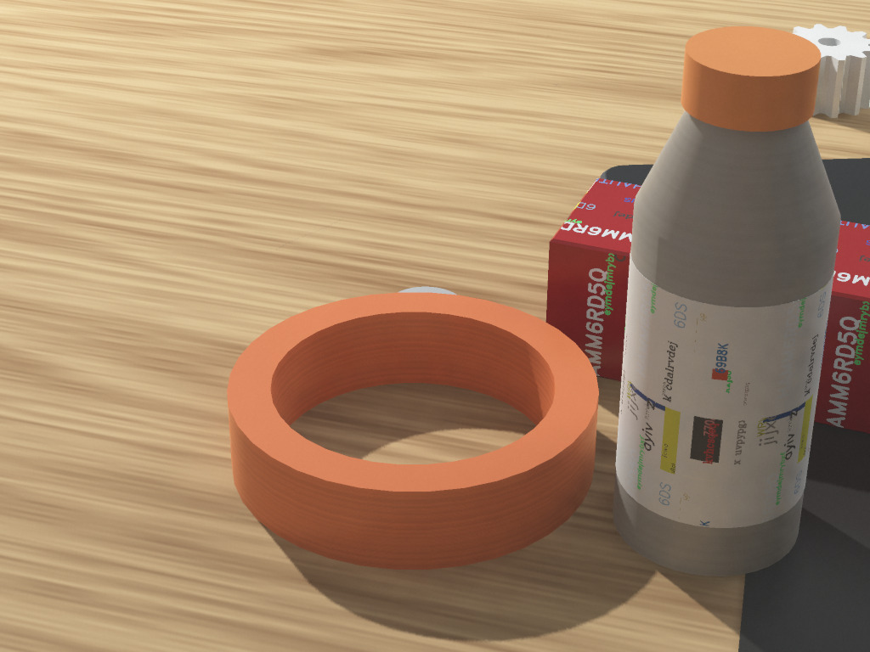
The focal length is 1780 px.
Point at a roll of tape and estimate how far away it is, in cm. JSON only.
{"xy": [413, 497], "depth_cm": 43.3}
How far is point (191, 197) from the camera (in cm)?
62.4
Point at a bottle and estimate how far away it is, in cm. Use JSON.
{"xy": [726, 311], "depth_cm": 40.3}
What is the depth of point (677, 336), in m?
0.412
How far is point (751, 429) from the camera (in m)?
0.420
